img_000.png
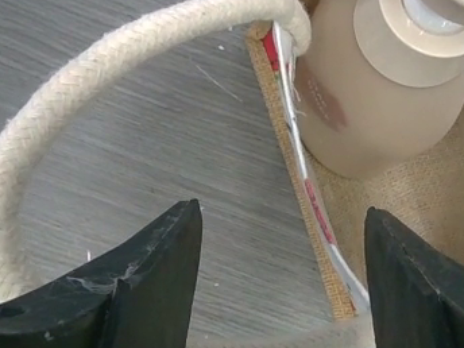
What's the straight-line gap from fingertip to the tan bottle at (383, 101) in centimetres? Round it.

8 cm

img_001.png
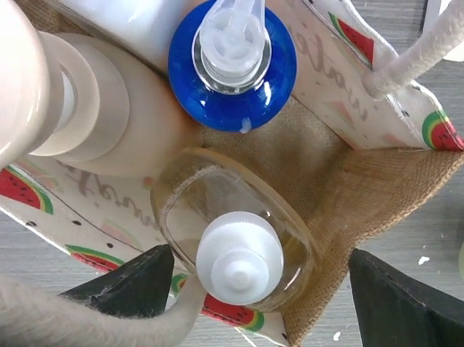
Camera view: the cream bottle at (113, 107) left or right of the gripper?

Left

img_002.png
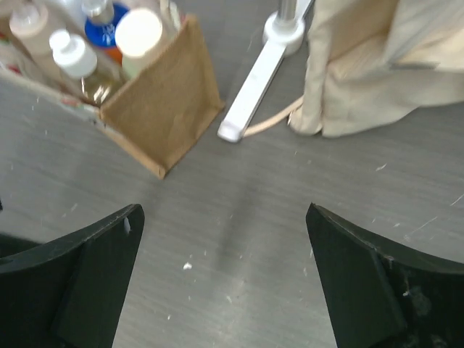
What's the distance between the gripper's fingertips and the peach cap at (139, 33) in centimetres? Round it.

21 cm

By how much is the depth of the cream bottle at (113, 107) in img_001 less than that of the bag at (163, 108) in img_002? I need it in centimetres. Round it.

18 cm

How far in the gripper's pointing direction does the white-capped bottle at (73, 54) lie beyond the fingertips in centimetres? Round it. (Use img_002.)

15 cm

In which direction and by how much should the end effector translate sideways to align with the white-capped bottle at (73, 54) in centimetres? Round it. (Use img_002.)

Left 13 cm

